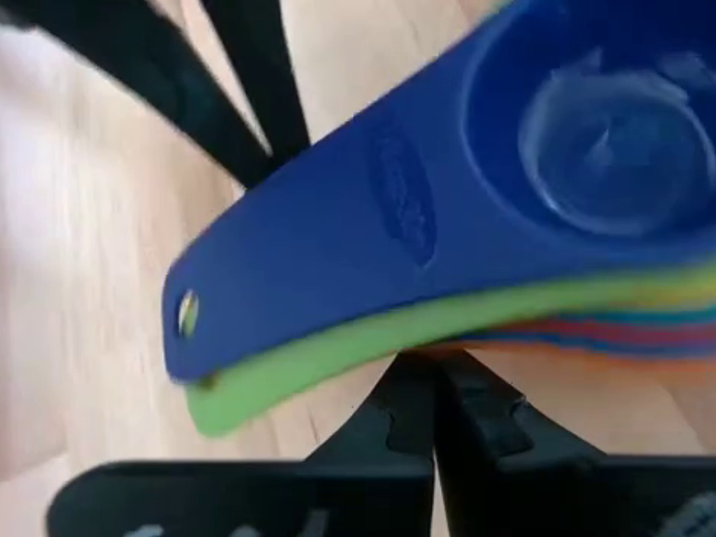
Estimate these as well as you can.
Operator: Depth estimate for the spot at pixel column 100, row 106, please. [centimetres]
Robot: 26.1 cm
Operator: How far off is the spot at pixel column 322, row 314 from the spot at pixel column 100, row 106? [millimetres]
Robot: 236 mm
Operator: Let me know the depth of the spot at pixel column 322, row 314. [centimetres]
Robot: 8.5 cm
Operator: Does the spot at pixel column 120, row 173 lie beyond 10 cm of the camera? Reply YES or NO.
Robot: YES
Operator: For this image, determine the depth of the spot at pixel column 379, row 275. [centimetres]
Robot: 7.9 cm
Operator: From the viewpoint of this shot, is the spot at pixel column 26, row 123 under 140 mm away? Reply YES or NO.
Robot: NO
